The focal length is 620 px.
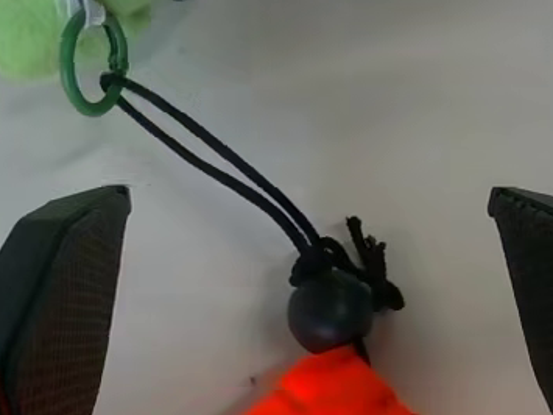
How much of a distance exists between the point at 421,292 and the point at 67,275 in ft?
0.260

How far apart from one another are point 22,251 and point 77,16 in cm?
7.3

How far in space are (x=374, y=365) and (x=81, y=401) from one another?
2.51 inches

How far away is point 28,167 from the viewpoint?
150mm

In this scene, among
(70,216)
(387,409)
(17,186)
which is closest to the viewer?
(70,216)

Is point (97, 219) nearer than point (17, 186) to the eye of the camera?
Yes

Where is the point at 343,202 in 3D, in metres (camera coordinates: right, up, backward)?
(0.015, 0.001, -0.141)

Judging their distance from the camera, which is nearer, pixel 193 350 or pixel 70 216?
pixel 70 216

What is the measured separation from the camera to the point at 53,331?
0.070m

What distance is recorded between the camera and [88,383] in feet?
0.272

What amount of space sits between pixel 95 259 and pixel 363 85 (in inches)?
3.58

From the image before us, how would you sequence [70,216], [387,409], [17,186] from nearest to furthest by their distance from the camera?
1. [70,216]
2. [387,409]
3. [17,186]

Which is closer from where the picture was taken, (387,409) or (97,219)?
(97,219)

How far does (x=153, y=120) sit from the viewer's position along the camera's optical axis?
152 mm

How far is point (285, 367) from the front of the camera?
0.127 meters

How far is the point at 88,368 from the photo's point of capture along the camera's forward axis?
8.3 cm

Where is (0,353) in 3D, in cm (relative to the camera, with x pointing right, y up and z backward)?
(-2.7, -1.4, -6.0)

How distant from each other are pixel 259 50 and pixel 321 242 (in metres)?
0.057

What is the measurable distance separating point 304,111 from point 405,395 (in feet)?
0.227

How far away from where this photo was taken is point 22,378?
0.062m

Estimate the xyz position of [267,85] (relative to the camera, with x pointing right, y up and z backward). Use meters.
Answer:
(-0.003, 0.031, -0.155)

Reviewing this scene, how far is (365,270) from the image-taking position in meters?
0.133

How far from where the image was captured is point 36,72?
137 mm
